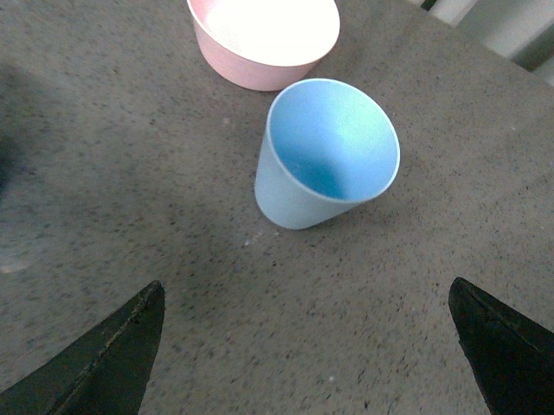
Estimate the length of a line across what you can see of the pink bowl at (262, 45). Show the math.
True size ≈ 10.2 cm
Edges: (199, 45), (333, 45)
Size in the image = 333 − 199 = 134 px
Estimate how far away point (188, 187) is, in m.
0.236
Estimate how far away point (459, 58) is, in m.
0.383
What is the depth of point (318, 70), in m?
0.312
